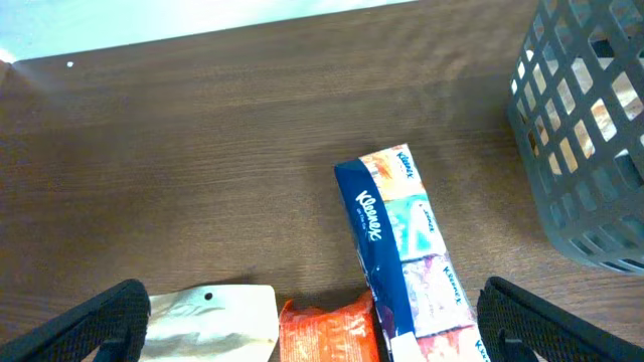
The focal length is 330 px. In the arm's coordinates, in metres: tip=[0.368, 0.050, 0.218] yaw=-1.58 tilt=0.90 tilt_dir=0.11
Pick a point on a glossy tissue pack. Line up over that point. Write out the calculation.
Glossy tissue pack: pixel (426, 315)
Spot straight below the gripper: (356, 322)
Offset right in the picture: about 0.053 m
Offset up in the picture: about 0.003 m
Picture right, in the arm's axes = (cos(yaw), sin(yaw)) = (cos(-1.58), sin(-1.58)) = (-0.009, -1.000)
Picture up, in the arm's axes = (-sin(yaw), cos(yaw)) = (1.000, -0.009)
Move = offset right * picture right + offset up * picture up = 0.053 * (-0.009, -1.000) + 0.003 * (1.000, -0.009) = (0.003, -0.053) m
Target = tip + move = (0.368, 0.050) + (0.003, -0.053) = (0.371, -0.003) m
Length of the move = sqrt(0.003^2 + (-0.053)^2) = 0.053 m
Lined up already (within 0.02 m)? 0.053 >= 0.02, so no
